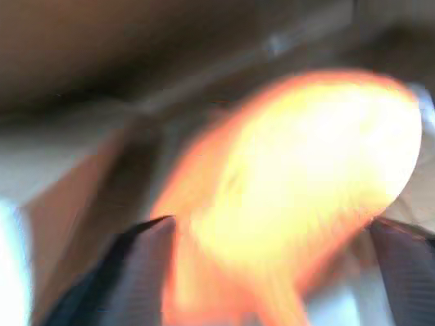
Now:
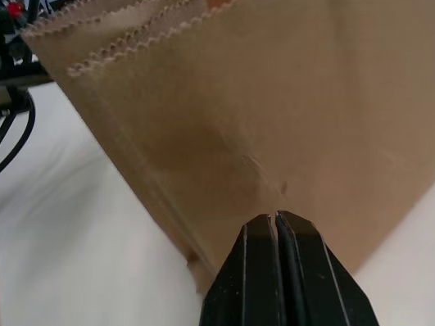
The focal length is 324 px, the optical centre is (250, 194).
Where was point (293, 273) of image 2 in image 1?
on the gripper
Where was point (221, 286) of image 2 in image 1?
on the gripper
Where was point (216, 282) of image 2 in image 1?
on the gripper
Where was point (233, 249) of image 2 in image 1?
on the gripper
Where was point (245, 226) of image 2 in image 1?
on the gripper
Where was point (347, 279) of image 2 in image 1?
on the gripper
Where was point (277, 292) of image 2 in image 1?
on the gripper
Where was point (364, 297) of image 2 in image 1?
on the gripper
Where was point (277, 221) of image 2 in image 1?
on the gripper
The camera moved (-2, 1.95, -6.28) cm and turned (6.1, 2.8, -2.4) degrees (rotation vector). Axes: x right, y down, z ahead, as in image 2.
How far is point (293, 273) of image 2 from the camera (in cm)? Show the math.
In image 1: it moves with the camera, so can't triangulate
Depth by eye ≈ 6.5 cm
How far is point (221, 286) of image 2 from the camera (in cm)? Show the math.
In image 1: it moves with the camera, so can't triangulate
Depth by eye ≈ 6.5 cm
